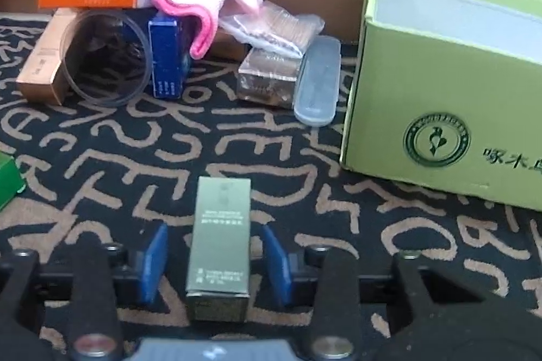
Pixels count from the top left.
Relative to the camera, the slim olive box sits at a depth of 13.0 cm.
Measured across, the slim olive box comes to 2.0 cm.
